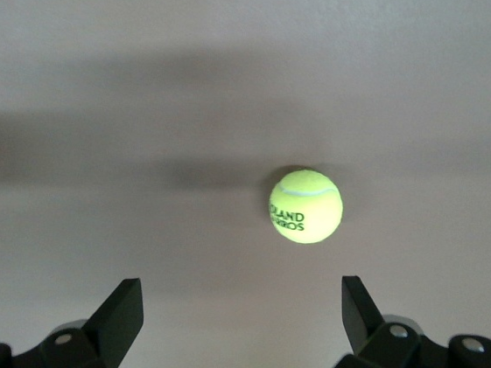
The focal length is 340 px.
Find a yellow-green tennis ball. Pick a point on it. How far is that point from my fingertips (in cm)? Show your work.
Where the fingertips would meet: pixel (242, 282), depth: about 16.4 cm
Yellow-green tennis ball: pixel (306, 202), depth: about 29.5 cm
Ahead = object depth - fingertip depth = 29.5 - 16.4 = 13.1 cm
Right of the fingertips: about 4.7 cm
Down from the fingertips: about -2.2 cm
Total distance = sqrt(ahead^2 + right^2 + down^2) = sqrt(13.1^2 + 4.7^2 + (-2.2)^2) = 14.1 cm
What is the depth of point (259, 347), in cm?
43.4
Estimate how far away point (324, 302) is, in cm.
40.4
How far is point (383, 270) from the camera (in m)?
0.39
